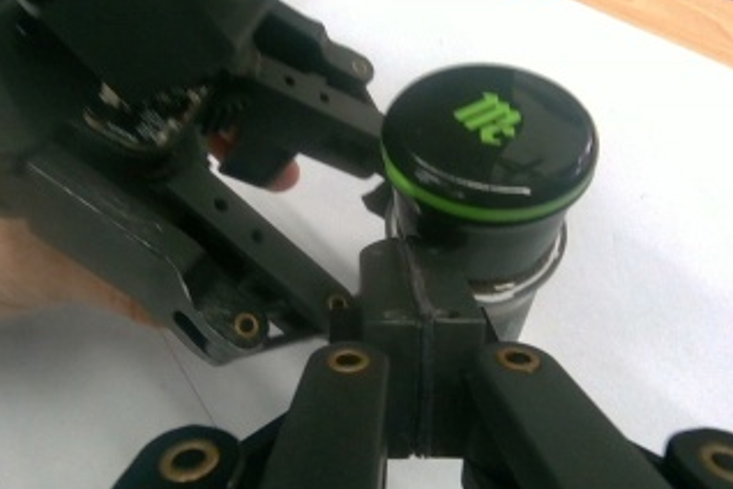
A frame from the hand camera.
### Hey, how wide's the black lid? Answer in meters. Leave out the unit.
0.039

